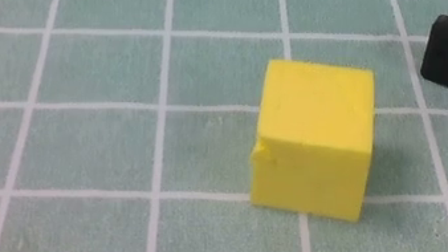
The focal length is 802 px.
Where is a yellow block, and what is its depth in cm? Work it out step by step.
Pixel: (316, 138)
Endpoints: (302, 212), (326, 65)
Size in the image = sqrt((326 - 302)^2 + (212 - 65)^2) = 149 px
Real size: about 4.8 cm
Depth = focal length * real size / size in the image = 802 * 4.8 / 149 = 25.8 cm
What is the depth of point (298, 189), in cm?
25.3
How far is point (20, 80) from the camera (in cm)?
30.5
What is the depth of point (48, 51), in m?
0.318
